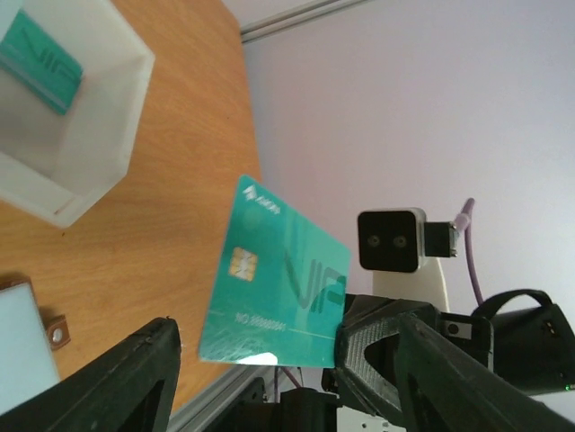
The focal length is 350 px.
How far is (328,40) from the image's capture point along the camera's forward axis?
0.80m

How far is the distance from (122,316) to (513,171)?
2.303ft

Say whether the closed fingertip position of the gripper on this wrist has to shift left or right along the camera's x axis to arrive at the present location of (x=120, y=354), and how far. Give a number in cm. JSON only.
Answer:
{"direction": "left", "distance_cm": 3.5}

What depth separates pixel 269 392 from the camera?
63.3 centimetres

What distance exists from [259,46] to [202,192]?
48.8 centimetres

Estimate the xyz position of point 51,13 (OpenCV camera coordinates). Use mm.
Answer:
(-198, -169, 297)

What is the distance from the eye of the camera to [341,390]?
0.18 m

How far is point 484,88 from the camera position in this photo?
68.8cm

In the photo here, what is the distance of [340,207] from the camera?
77.0 centimetres

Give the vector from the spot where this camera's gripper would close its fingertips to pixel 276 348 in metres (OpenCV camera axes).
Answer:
(-0.004, 0.012, 0.024)

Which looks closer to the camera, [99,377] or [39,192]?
[99,377]

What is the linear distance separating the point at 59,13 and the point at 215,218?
0.33 metres

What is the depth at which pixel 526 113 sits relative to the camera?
66.1 cm

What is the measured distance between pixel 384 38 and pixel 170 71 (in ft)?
1.59

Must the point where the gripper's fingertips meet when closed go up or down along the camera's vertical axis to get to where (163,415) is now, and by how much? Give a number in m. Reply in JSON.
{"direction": "down", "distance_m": 0.018}

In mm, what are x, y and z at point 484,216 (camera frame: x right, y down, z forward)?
(390, 6, 681)

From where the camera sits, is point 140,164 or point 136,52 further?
point 140,164

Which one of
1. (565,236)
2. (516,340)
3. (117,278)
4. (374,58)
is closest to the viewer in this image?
(516,340)

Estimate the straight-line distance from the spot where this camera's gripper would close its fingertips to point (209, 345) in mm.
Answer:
21

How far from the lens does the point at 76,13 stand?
0.30 meters

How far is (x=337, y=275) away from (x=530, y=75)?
2.403 feet

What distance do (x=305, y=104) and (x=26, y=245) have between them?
0.65 m

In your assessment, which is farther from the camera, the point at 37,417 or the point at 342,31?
the point at 342,31

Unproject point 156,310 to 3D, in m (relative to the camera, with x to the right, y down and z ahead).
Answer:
(-0.147, 0.112, 0.404)

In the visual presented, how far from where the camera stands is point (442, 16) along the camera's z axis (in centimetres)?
71.9

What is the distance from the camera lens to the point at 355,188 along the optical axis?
0.76 m

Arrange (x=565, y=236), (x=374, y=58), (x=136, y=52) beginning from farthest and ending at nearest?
(x=374, y=58) > (x=565, y=236) > (x=136, y=52)
